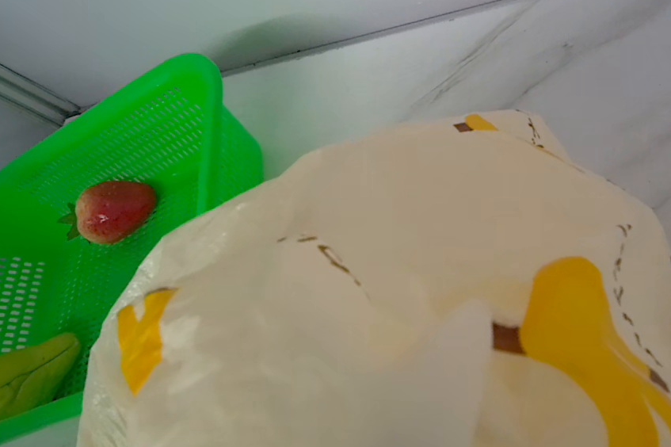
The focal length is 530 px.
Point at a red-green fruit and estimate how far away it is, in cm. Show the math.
Pixel: (113, 208)
Endpoints: (115, 181), (115, 242)
Span in the image = 242 - 181 = 61 px
True span ≈ 5.8 cm
Depth = focal length × true span / span in the image = 530 × 5.8 / 61 = 50.4 cm
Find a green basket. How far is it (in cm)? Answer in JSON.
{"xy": [29, 283], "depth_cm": 57.6}
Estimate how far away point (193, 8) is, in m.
0.54
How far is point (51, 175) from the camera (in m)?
0.55
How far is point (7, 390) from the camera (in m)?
0.47
